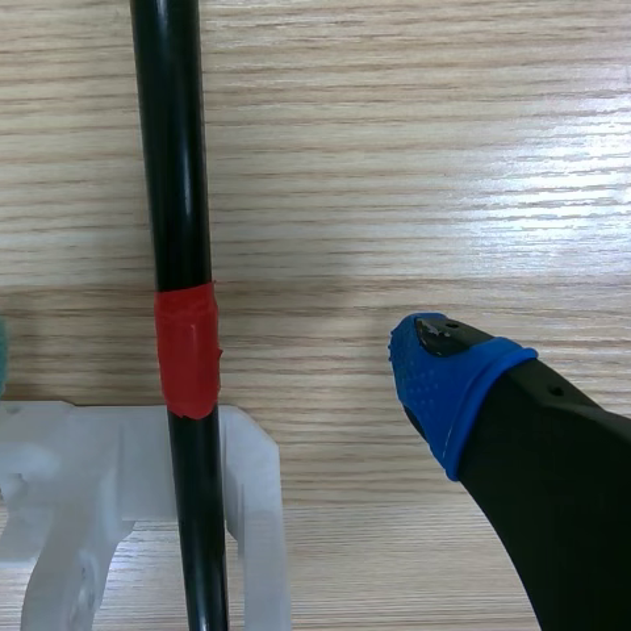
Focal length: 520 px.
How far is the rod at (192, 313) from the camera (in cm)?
10.2
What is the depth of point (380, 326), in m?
0.14
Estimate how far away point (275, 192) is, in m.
0.13
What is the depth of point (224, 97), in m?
0.12
